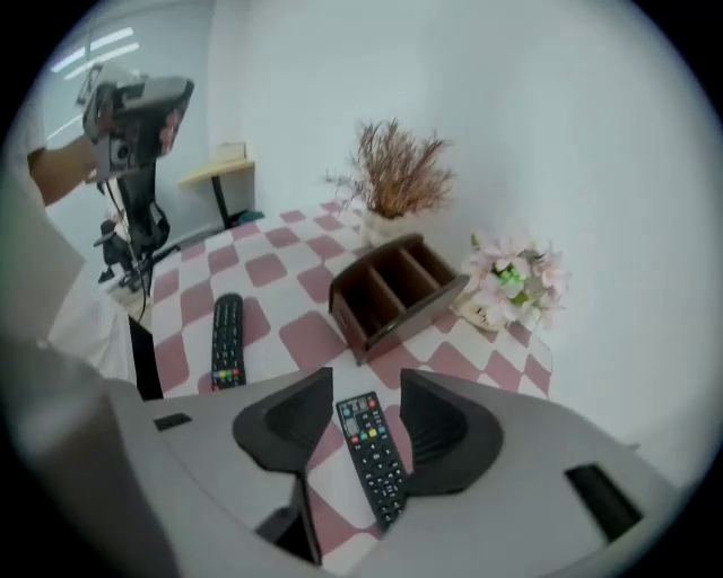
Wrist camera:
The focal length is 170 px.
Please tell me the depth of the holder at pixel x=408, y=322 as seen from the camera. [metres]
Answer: 0.185 metres
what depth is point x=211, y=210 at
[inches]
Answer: 45.1 inches
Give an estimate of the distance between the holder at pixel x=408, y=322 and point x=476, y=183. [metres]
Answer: 0.313 metres
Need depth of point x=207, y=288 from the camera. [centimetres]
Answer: 25.4 centimetres
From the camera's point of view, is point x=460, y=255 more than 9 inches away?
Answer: yep
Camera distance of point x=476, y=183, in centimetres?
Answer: 27.3 centimetres
